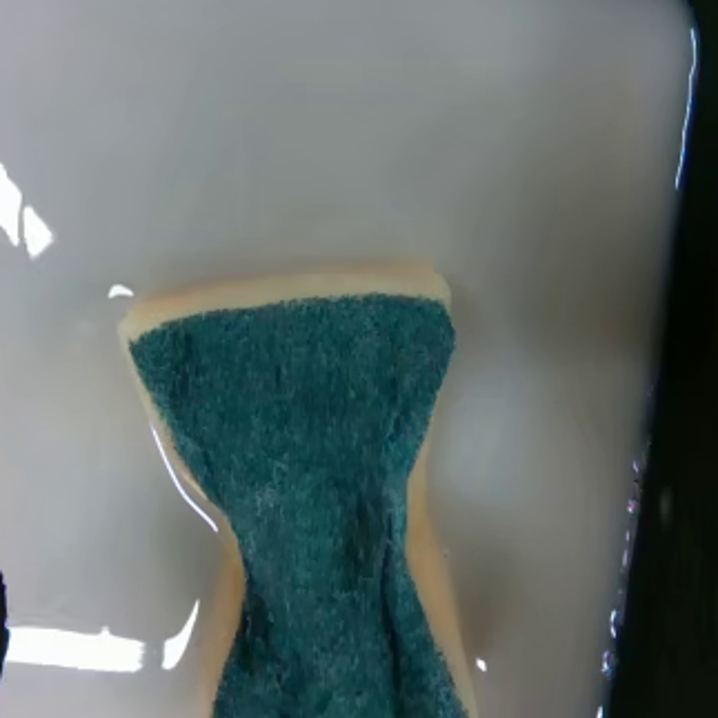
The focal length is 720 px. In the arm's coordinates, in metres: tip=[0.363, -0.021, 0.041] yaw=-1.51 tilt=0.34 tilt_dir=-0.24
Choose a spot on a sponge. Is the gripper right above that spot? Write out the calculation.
Sponge: at (290, 363)
Where the gripper would land: (341, 491)
Offset right in the picture ~ -0.009 m
Offset up in the picture ~ 0.023 m
Picture right, in the arm's axes = (cos(yaw), sin(yaw)) = (cos(-1.51), sin(-1.51)) = (0.061, -0.998)
Picture up, in the arm's axes = (-sin(yaw), cos(yaw)) = (0.998, 0.061)
Move = offset right * picture right + offset up * picture up = -0.009 * (0.061, -0.998) + 0.023 * (0.998, 0.061) = (0.022, 0.010) m
Goal = tip + move = (0.363, -0.021) + (0.022, 0.010) = (0.385, -0.011) m
Length of the move = sqrt(0.022**2 + 0.010**2) = 0.024 m
Lined up (within 0.02 m)? 0.024 >= 0.02, so no
